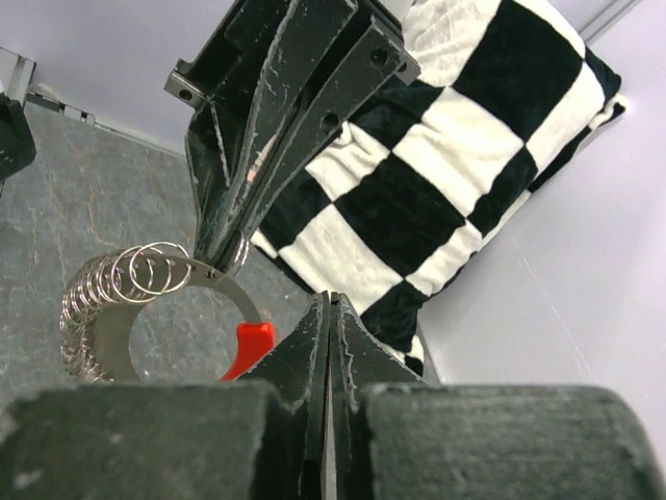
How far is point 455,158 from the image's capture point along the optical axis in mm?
655

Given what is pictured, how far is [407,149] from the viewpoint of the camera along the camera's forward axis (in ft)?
2.152

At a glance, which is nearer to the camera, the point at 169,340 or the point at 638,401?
the point at 169,340

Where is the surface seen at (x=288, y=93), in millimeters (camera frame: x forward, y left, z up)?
(178, 17, 62)

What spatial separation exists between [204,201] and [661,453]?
0.694m

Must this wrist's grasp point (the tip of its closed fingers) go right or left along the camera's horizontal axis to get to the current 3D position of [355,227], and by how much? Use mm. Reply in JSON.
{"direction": "right", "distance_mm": 35}

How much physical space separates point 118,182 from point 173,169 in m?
0.103

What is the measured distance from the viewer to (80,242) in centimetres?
51.8

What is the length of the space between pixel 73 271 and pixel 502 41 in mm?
626

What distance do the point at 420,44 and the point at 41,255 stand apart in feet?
1.917

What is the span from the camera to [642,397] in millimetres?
620

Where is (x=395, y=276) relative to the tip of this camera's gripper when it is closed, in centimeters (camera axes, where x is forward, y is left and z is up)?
(53.7, -9.7, -2.3)

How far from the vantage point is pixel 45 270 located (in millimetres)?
473

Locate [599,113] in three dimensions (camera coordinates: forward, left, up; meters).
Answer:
(0.723, -0.433, 0.222)

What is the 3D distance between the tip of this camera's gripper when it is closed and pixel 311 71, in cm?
9.2

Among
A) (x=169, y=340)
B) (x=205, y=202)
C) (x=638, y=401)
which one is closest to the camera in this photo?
(x=205, y=202)

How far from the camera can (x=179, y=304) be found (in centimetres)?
55.7

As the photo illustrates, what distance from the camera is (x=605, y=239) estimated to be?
707 mm

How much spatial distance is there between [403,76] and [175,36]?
1.893ft

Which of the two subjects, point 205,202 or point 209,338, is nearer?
point 205,202

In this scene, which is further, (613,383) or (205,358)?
(613,383)

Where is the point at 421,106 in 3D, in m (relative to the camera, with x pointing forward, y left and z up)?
(0.656, -0.130, 0.209)

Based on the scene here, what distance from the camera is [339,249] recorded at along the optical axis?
68.4 centimetres

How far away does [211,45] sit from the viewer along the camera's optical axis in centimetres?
20.3

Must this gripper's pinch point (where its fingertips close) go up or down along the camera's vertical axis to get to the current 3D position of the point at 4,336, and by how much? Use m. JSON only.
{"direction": "down", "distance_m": 0.063}

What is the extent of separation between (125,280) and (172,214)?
0.494m

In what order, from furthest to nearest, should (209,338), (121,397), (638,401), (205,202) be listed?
(638,401)
(209,338)
(205,202)
(121,397)
